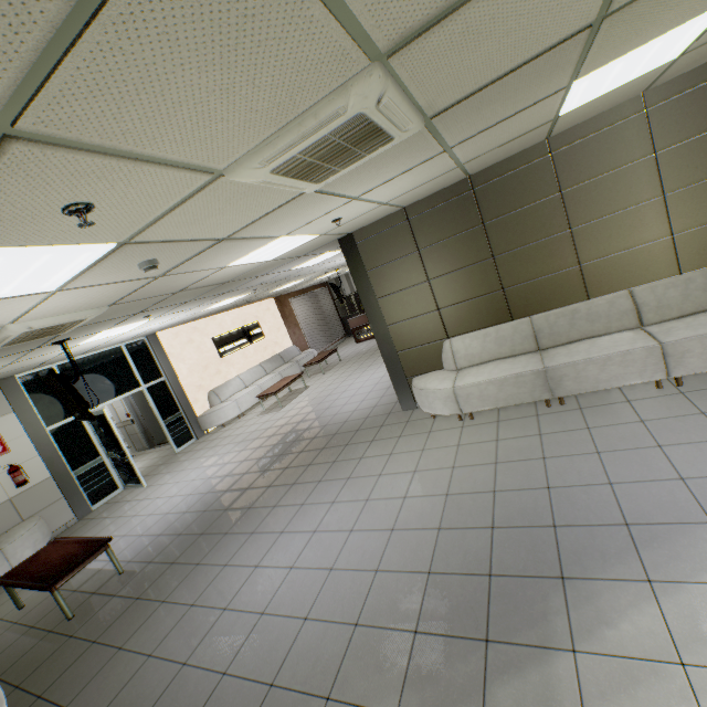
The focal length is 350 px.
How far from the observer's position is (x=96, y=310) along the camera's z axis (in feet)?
13.5

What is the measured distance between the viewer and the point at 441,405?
5.37 meters

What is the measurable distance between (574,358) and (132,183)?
485 centimetres

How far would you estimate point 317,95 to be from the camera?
1.60 m

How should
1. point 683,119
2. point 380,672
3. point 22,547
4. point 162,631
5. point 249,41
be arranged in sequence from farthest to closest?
point 22,547
point 683,119
point 162,631
point 380,672
point 249,41

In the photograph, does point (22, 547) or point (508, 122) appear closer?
point (508, 122)

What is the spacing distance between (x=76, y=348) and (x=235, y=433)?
160 inches

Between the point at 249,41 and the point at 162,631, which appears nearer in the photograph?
the point at 249,41

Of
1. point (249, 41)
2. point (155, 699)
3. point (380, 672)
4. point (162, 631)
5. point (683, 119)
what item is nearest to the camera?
point (249, 41)

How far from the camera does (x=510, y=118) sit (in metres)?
3.08

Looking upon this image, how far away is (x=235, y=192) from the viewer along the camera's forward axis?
7.67ft

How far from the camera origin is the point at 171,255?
319cm

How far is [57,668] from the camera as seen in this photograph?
3.54 metres

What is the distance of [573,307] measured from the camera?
4918mm

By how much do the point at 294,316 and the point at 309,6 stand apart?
1523 centimetres

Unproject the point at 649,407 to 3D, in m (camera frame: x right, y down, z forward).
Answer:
(3.33, 0.60, 3.98)

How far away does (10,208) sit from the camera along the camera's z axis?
154 centimetres

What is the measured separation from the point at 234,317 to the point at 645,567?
1256 cm

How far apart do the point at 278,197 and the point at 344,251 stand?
11.0ft

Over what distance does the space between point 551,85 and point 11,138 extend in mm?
3287

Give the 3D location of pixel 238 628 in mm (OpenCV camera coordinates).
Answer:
(-1040, 2472, 3184)

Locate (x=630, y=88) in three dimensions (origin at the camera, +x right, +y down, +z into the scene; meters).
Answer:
(2.87, -2.75, 3.67)

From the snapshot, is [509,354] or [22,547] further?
[22,547]
